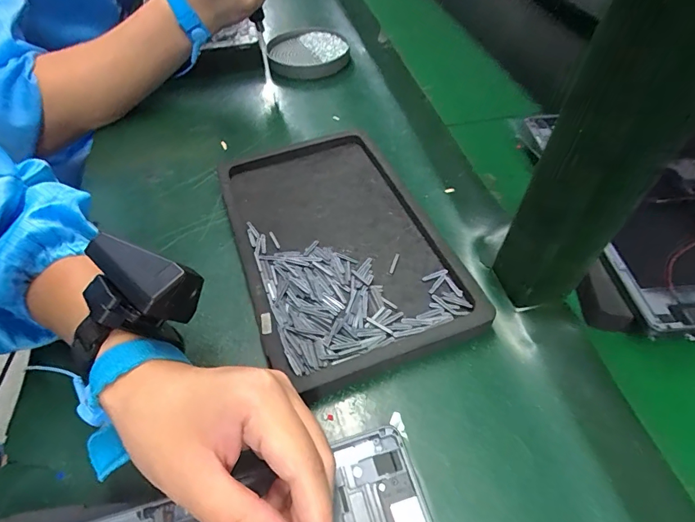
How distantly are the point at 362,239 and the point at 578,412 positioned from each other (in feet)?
0.63

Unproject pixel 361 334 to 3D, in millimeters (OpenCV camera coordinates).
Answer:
(10, 51, 279)

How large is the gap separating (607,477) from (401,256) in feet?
0.62

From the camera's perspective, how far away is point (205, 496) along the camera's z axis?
16.7 centimetres

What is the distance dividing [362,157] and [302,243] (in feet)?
0.40

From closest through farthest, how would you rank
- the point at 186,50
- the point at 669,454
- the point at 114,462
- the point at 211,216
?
the point at 114,462, the point at 669,454, the point at 211,216, the point at 186,50

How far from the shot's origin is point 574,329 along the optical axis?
0.911 feet

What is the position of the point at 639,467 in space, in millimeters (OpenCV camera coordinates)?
(169, 119, 234)

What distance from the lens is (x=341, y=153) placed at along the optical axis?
1.354ft

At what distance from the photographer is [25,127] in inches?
17.05

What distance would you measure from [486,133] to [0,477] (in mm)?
569

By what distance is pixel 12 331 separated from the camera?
0.875 feet

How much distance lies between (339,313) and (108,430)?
0.15m

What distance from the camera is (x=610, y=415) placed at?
0.823ft

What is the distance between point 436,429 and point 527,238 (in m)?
0.14

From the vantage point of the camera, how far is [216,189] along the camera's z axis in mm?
391

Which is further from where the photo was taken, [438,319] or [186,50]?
[186,50]

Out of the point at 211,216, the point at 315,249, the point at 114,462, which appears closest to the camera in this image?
the point at 114,462

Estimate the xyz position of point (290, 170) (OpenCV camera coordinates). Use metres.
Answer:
(-0.056, -0.089, 0.402)

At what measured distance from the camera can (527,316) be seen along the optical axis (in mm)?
293

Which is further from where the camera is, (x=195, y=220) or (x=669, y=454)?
(x=195, y=220)

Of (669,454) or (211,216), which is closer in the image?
(669,454)

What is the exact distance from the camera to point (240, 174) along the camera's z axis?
0.39 m
